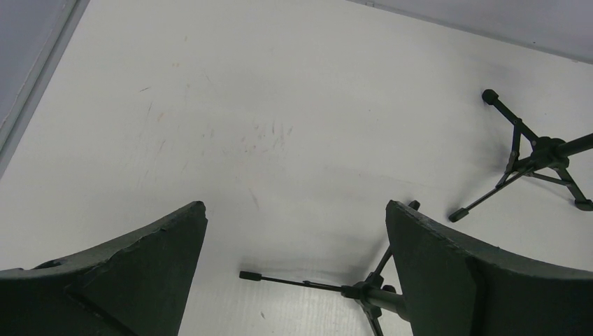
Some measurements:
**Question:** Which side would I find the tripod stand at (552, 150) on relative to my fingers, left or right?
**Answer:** right

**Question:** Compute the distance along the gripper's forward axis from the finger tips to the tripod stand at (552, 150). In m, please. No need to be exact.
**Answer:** 0.15

